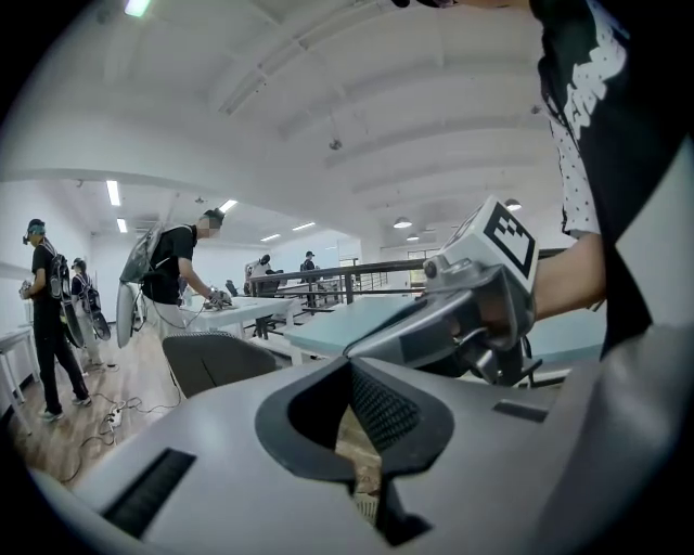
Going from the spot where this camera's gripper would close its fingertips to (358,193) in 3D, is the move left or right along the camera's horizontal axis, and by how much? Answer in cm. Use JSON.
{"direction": "right", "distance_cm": 33.2}

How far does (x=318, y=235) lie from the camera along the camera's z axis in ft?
20.657

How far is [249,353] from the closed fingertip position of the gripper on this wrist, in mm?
559

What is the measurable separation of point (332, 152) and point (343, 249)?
3507 millimetres

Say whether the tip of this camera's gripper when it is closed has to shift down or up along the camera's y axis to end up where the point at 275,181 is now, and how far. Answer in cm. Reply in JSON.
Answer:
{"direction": "up", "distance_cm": 190.5}

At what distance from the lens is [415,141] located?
10.106 feet

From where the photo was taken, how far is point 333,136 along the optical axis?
2.912 meters

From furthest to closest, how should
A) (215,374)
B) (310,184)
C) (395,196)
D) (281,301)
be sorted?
(395,196)
(310,184)
(281,301)
(215,374)

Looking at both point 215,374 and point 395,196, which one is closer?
point 215,374

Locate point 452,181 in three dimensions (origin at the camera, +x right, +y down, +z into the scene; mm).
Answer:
(3535, -3330, 4553)

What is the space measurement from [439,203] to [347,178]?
4157mm

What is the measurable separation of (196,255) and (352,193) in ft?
19.806

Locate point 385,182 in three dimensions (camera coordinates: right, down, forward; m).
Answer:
(1.204, -3.191, 4.893)

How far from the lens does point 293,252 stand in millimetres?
6371

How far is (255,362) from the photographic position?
506 mm

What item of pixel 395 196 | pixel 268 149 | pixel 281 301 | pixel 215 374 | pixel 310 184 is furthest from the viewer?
pixel 395 196

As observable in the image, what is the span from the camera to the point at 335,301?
583.3 cm

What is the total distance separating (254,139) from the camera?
209.8 centimetres

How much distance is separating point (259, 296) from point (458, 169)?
20.144ft

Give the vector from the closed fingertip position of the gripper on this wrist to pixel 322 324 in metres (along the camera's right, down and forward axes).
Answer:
(-0.126, 0.152, 0.603)

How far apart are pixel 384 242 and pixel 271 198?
5.810m

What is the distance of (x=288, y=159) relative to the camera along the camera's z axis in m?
2.891

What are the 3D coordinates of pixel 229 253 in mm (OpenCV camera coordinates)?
(-4649, -1004, 5498)

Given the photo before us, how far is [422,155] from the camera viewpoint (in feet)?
11.739

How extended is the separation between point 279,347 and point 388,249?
6626 mm

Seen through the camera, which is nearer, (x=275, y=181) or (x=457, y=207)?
(x=275, y=181)

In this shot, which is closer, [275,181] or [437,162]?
[275,181]
